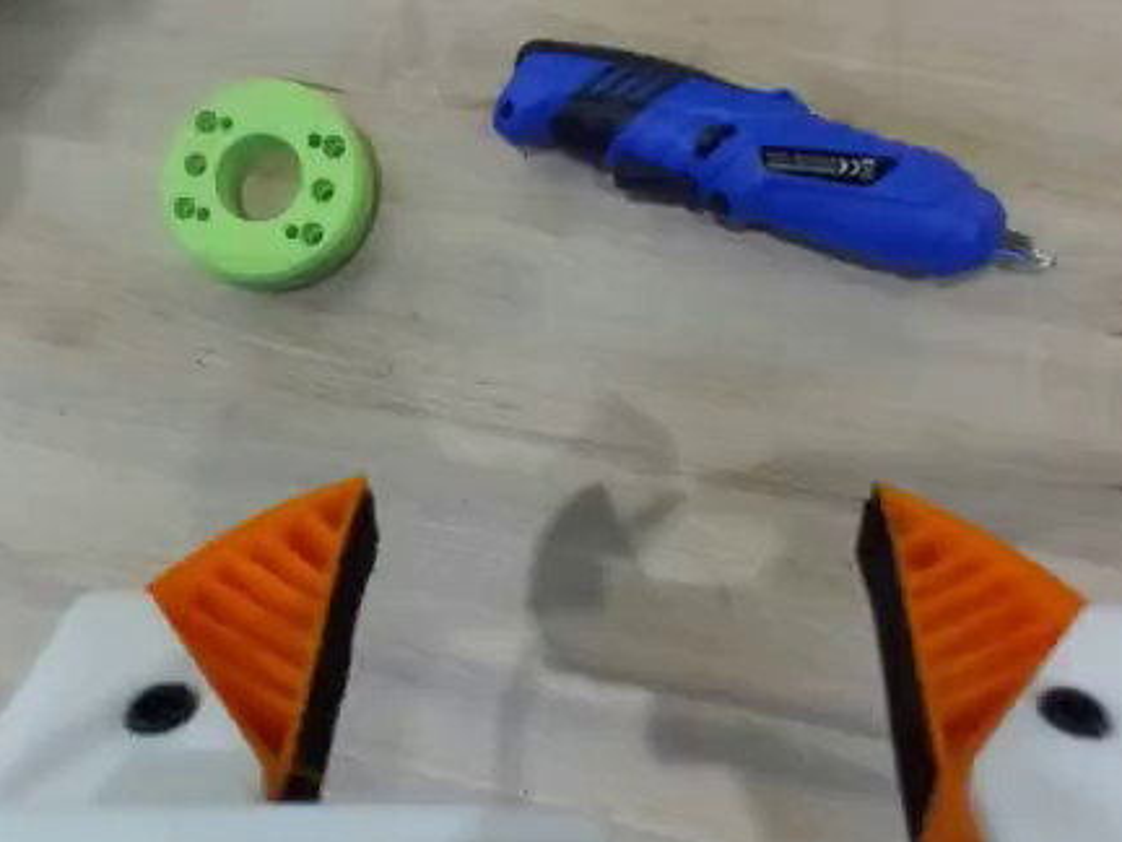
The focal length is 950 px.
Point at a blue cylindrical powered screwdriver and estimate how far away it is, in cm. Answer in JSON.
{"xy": [710, 144], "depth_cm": 36.6}
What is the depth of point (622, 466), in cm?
40.1
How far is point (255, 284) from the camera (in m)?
0.41
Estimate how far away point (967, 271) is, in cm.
36.8
